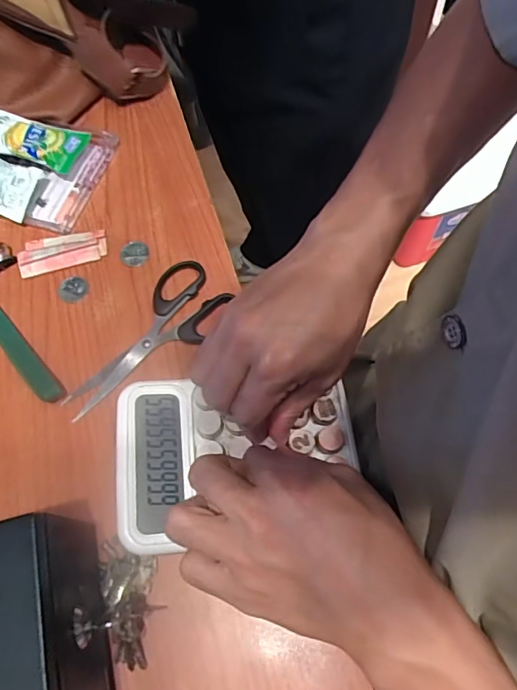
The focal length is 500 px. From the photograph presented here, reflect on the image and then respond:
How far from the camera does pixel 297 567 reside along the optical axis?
23.1 cm

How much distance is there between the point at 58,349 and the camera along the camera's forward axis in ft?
1.26

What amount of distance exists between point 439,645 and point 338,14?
1.818ft

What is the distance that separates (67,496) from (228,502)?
0.15 meters

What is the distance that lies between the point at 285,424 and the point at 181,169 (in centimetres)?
26.5

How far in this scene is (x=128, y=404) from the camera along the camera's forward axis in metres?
0.34

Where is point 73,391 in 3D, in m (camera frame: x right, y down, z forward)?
(-0.137, 0.034, 0.369)

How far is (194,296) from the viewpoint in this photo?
1.293ft

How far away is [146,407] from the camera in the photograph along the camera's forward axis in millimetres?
340

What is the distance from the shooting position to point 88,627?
0.27 m

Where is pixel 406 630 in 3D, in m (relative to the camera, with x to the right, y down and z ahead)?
(0.064, 0.123, 0.221)

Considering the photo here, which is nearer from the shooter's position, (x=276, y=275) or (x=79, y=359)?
(x=276, y=275)

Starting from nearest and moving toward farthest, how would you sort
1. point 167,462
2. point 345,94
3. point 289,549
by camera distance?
point 289,549 → point 167,462 → point 345,94

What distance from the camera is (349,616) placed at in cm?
22.6

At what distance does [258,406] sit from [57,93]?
0.38 metres

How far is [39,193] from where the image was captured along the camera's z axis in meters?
0.44

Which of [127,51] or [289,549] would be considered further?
[127,51]

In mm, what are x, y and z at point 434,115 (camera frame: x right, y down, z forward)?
(105, -137, 297)

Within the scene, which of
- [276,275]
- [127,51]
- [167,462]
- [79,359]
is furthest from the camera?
[127,51]

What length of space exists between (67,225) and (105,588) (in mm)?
287

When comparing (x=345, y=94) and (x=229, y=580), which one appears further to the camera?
(x=345, y=94)

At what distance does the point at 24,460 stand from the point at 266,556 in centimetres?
20.5

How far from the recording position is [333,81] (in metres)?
0.57
